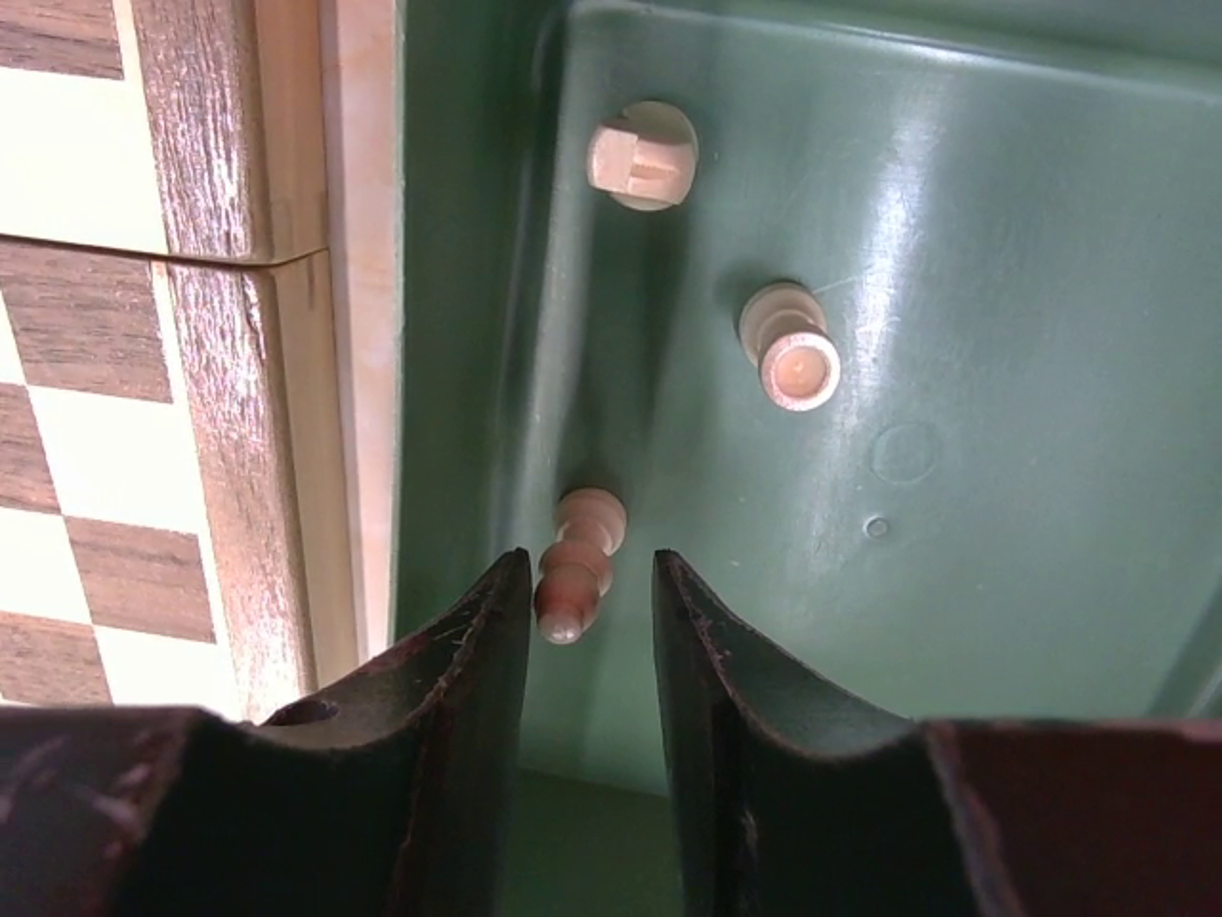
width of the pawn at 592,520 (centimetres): 1.4
